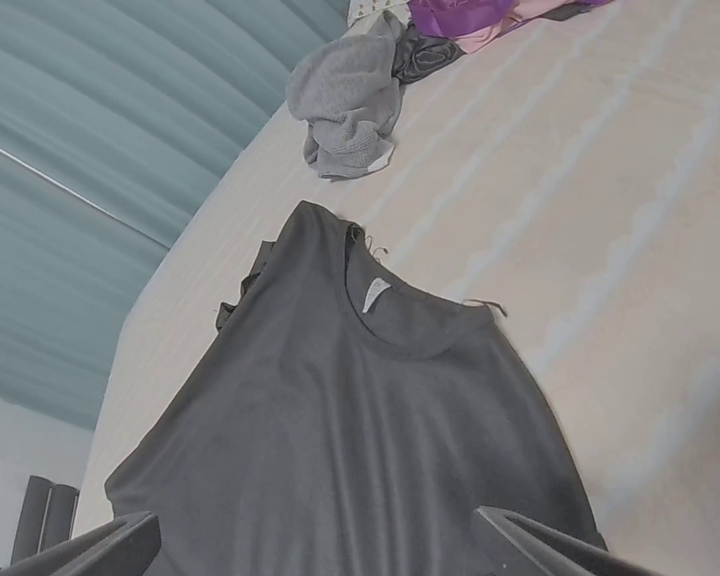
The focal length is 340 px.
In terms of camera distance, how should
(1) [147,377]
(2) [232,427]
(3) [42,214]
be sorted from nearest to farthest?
(2) [232,427] → (1) [147,377] → (3) [42,214]

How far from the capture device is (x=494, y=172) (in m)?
0.279

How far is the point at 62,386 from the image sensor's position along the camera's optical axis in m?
1.678

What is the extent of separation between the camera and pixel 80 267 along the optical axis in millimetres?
1401

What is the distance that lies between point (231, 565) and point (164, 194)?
1583mm

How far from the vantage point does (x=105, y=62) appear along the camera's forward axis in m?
1.047

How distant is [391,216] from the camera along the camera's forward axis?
340 mm

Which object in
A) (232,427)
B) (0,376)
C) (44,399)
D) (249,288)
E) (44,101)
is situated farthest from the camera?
(44,399)

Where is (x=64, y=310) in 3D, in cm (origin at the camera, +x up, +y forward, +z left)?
(-6.3, 147.0, 160.7)

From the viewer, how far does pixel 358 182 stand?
0.421m

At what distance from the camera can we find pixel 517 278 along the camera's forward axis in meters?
0.217

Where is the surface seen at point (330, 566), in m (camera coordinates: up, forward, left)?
(-0.172, 0.171, 0.013)

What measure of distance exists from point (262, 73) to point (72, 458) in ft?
8.546

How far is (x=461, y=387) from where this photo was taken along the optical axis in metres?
0.196

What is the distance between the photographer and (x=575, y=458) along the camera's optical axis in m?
0.141

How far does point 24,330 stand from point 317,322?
217.6cm

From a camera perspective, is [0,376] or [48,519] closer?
[48,519]

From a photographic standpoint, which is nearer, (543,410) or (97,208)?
(543,410)

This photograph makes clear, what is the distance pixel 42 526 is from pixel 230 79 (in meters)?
2.601

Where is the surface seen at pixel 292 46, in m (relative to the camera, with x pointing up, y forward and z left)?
(1.047, 1.328, 0.252)

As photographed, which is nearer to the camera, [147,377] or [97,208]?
[147,377]

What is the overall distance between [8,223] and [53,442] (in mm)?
1534

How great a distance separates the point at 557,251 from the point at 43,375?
2.595 m
